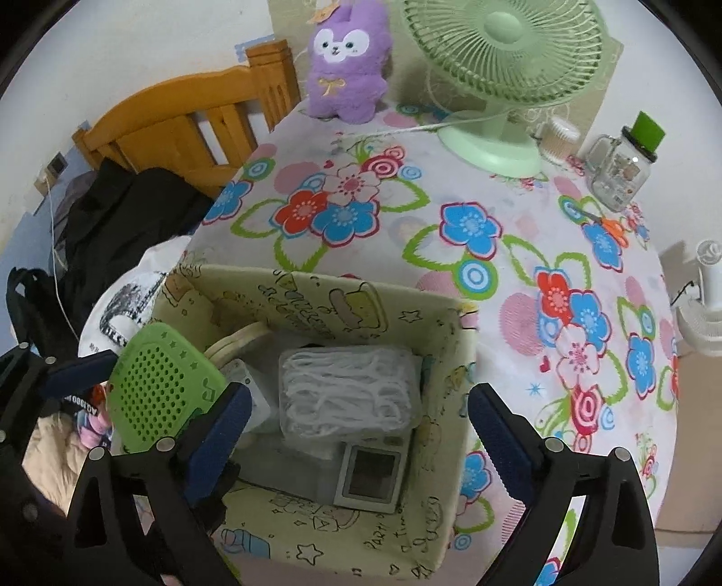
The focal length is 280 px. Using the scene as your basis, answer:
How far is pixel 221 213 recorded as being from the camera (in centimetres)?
30.9

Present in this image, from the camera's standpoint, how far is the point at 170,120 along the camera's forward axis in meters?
0.459

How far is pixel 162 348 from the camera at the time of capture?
0.118m

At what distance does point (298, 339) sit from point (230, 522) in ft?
0.505

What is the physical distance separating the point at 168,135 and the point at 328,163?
57.3 cm

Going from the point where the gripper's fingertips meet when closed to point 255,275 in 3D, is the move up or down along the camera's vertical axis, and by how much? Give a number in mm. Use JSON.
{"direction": "up", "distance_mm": 56}

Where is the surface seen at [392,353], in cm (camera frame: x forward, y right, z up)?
(18.2, 2.2, -2.9)

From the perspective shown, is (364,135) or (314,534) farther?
(364,135)

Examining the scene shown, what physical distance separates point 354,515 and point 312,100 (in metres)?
0.524

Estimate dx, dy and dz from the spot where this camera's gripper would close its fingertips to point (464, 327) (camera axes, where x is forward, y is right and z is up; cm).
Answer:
(0.9, 5.4, 2.7)

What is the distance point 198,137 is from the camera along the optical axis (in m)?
0.532

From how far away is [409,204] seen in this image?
0.969ft

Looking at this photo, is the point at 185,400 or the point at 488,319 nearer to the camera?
the point at 185,400

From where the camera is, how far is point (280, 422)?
0.169 metres

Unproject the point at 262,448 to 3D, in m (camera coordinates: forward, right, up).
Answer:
(0.196, -0.078, -0.113)

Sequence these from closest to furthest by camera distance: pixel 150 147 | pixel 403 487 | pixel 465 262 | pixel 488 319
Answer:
pixel 403 487, pixel 488 319, pixel 465 262, pixel 150 147

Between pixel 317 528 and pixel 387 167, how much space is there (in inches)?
14.68

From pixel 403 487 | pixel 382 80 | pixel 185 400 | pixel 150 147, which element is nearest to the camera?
pixel 185 400

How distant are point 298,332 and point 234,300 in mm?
56

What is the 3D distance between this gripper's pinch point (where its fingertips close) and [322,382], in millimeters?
48

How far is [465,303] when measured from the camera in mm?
141

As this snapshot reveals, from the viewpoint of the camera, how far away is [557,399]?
0.661 ft

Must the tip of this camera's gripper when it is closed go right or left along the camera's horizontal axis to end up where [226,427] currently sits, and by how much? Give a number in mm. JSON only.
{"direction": "left", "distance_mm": 47}

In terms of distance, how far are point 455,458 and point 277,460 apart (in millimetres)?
145

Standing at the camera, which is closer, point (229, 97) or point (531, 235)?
point (531, 235)

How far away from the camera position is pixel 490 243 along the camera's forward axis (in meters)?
0.271

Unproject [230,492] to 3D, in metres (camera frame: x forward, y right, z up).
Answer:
(0.140, -0.085, -0.122)
